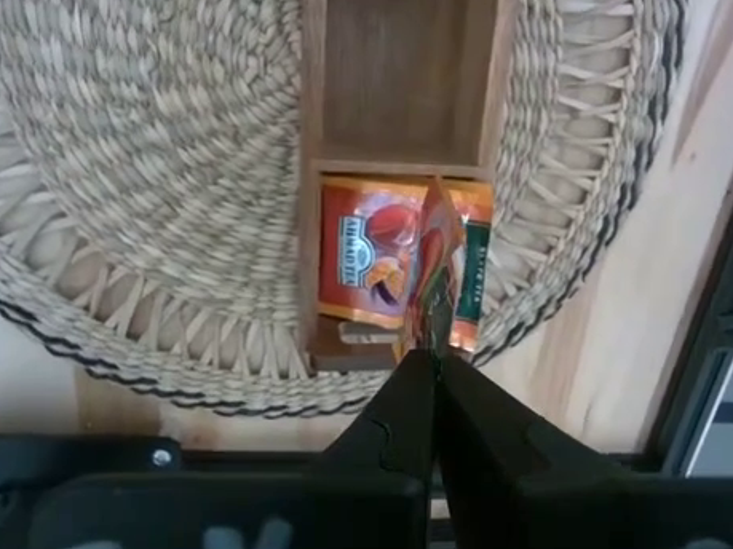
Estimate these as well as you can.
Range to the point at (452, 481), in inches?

About 3.3 in from the camera.

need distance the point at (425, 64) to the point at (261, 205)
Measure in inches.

roughly 4.0 in

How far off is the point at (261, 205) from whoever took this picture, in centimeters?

Roughly 25.6 cm from the viewpoint.

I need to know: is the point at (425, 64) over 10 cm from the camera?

Yep.

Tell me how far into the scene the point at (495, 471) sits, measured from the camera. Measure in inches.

About 2.5 in.

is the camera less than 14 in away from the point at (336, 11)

Yep.

